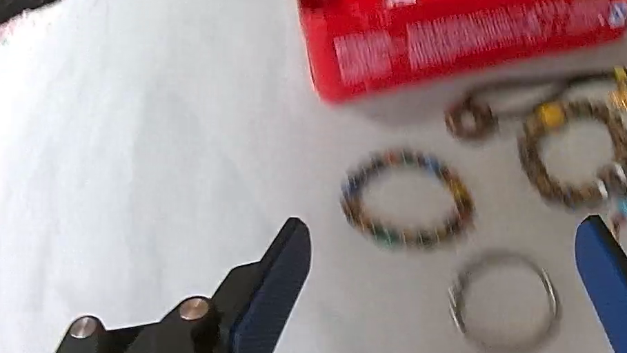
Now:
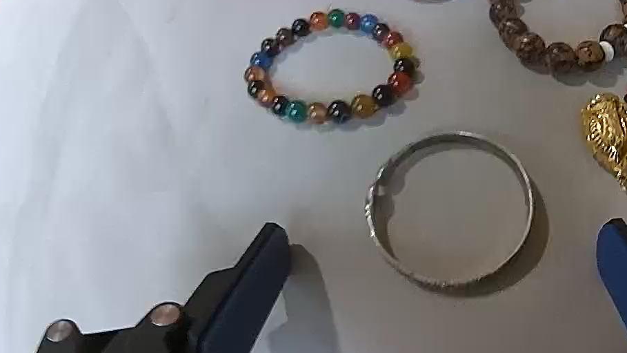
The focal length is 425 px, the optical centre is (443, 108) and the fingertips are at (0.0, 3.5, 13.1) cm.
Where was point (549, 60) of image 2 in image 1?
[562, 197]
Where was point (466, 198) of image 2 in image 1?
[512, 298]
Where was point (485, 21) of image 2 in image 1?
[517, 165]
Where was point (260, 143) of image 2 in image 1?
[364, 259]
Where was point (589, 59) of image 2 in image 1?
[589, 196]
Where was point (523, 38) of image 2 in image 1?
[544, 178]
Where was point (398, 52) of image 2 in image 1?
[457, 191]
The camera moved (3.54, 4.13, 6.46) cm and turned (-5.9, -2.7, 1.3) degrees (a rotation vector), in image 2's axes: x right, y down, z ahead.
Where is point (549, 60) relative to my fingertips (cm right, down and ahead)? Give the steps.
Same point in image 1: (562, 197)
Lens distortion: too large to triangulate
Depth ≈ 14.8 cm
Right of the camera = (x - centre x) * depth / focal length = (549 - 443) * 14.8 / 425 = 3.7 cm
Down from the camera = (y - centre y) * depth / focal length = (60 - 108) * 14.8 / 425 = -1.7 cm
Offset = (right, down, depth) - fingertips = (3.7, -1.7, 14.8) - (0.0, 3.5, 13.1) = (3.7, -5.2, 1.7) cm
Between the fingers? no
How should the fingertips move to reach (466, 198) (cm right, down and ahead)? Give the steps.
Same point in image 1: (512, 298)
Lens distortion: too large to triangulate
Depth ≈ 12.3 cm
Right of the camera = (x - centre x) * depth / focal length = (466 - 443) * 12.3 / 425 = 0.7 cm
Down from the camera = (y - centre y) * depth / focal length = (198 - 108) * 12.3 / 425 = 2.6 cm
Offset = (right, down, depth) - fingertips = (0.7, 2.6, 12.3) - (0.0, 3.5, 13.1) = (0.7, -0.9, -0.8) cm
Between the fingers? maybe
